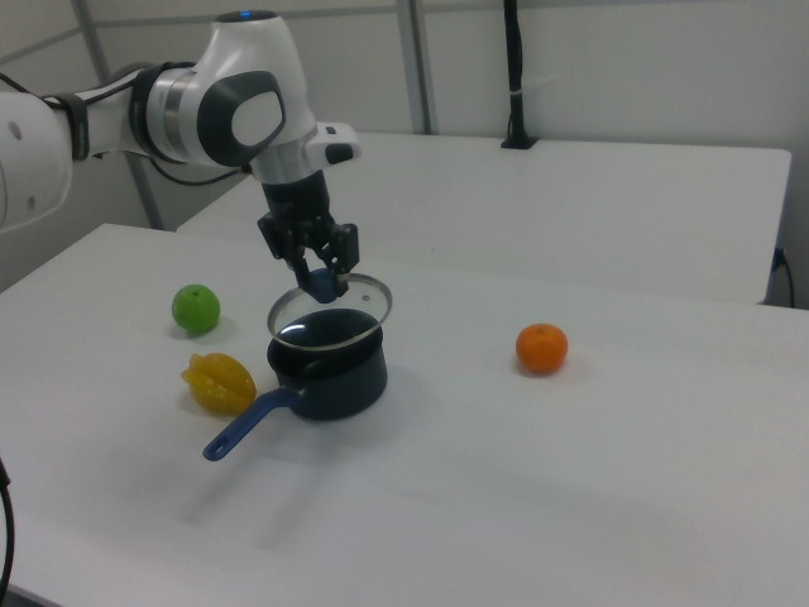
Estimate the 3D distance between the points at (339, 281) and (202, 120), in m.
0.300
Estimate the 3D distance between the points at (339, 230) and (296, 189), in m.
0.074
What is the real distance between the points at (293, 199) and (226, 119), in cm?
16.3
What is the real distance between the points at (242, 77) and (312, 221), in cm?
21.2
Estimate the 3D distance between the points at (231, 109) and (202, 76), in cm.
4.7
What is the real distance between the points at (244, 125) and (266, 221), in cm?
22.6
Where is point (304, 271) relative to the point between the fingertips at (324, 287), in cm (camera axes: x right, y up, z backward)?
-2.7, 2.2, -0.3
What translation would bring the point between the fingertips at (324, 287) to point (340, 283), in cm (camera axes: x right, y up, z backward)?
2.5, 0.4, 3.4
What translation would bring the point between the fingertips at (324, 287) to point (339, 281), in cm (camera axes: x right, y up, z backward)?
2.3, 0.7, 3.6
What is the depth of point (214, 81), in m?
0.751
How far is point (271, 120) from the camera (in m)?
0.791
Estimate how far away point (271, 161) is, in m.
0.859
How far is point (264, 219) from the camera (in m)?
0.981
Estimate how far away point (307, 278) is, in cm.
102.7
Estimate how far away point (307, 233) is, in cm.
93.5
